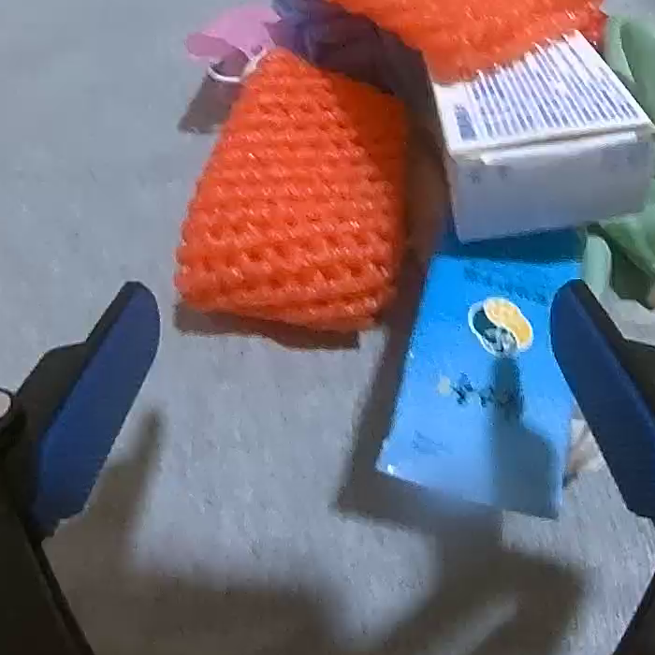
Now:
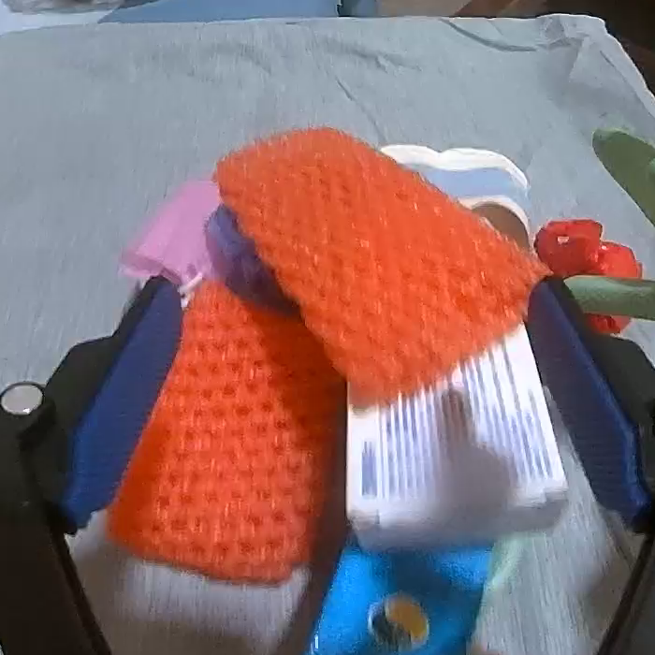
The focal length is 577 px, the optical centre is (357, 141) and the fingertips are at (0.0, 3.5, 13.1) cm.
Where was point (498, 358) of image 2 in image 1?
[566, 46]
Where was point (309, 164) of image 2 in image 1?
out of view
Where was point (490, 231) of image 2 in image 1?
out of view
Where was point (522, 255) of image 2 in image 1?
out of view
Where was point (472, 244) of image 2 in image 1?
out of view
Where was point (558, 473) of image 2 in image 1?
[642, 116]
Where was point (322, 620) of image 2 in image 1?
[417, 334]
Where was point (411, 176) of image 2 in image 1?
out of view
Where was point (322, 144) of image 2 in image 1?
out of view
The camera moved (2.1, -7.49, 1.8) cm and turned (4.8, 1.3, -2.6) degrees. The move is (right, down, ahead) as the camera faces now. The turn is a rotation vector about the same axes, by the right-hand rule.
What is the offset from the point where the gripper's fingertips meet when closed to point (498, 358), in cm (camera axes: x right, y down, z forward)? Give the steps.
Same point in image 1: (566, 46)
Lens distortion: too large to triangulate
Depth by eye: about 15.5 cm
Right of the camera: about 4.1 cm
Down from the camera: about 6.3 cm
From the fingertips = (right, down, depth) - fingertips = (4.1, 6.3, 15.5) - (0.0, 3.5, 13.1) = (4.1, 2.8, 2.4) cm
Is that point where the fingertips would close? no
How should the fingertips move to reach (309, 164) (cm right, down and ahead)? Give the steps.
Same point in image 1: out of view, so can't triangulate
Depth by eye: about 22.4 cm
Right of the camera = (x - centre x) * depth / focal length = (309 - 357) * 22.4 / 577 = -1.9 cm
Down from the camera = (y - centre y) * depth / focal length = (164 - 141) * 22.4 / 577 = 0.9 cm
From the fingertips = (right, down, depth) - fingertips = (-1.9, 0.9, 22.4) - (0.0, 3.5, 13.1) = (-1.9, -2.6, 9.3) cm
Is that point where the fingertips would close? no
